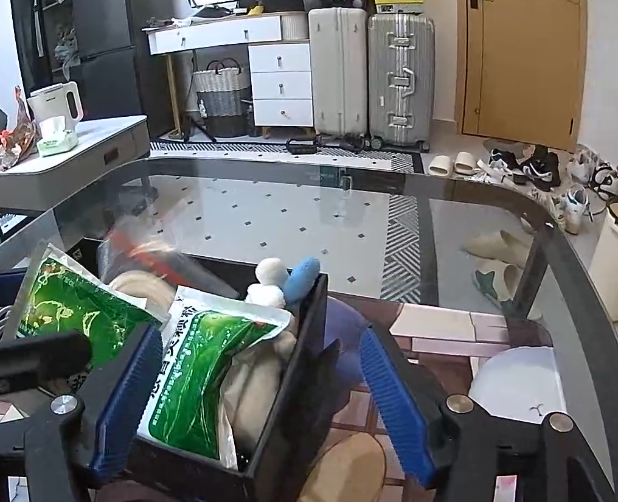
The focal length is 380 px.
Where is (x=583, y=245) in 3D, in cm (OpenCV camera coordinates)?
(104.1, -0.9, 112.9)

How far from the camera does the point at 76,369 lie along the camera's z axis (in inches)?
4.52

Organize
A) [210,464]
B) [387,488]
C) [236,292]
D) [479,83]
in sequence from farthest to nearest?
[479,83] > [236,292] > [387,488] > [210,464]

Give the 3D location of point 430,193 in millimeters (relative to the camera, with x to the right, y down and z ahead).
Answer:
(165, -76, 483)

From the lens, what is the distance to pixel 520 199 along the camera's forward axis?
1.525 feet

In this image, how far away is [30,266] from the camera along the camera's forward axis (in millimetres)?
142

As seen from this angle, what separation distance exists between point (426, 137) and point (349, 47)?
0.616 meters

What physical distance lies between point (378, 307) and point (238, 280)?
12.4 cm

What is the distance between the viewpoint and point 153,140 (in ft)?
7.264

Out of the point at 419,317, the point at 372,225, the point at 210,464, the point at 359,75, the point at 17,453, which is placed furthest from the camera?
the point at 359,75

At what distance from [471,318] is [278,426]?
0.201m

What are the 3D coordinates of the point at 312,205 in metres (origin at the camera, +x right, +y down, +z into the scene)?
(0.005, -0.054, 0.453)

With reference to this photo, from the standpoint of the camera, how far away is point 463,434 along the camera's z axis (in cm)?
7.0

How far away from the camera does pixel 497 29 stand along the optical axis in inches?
71.15

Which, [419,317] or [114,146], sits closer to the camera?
[419,317]

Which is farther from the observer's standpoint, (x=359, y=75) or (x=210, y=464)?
(x=359, y=75)

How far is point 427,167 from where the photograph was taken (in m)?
1.731

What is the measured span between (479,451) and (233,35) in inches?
83.94

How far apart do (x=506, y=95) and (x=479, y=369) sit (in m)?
2.403

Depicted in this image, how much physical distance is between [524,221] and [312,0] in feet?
5.948

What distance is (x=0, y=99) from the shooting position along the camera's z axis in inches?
87.23

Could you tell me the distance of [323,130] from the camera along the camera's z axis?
198.1 centimetres

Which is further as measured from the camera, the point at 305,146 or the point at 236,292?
the point at 305,146
